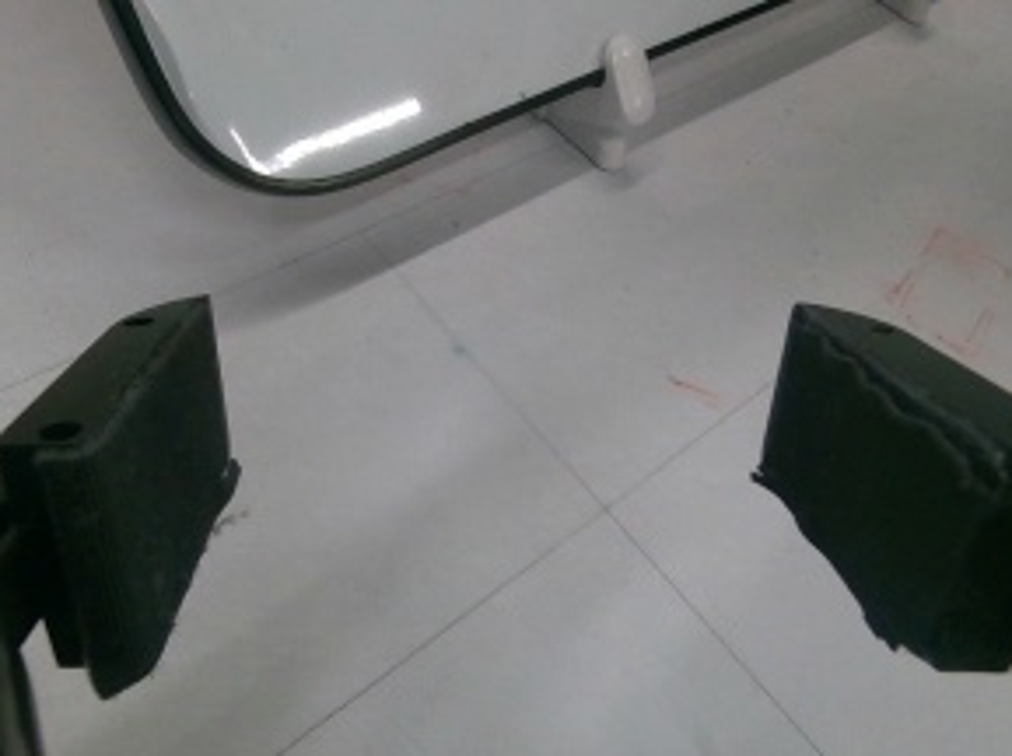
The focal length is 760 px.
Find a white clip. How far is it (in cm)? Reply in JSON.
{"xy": [597, 113], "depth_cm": 20.6}
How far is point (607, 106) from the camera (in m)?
0.201
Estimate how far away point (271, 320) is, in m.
0.175
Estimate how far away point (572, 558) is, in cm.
15.7
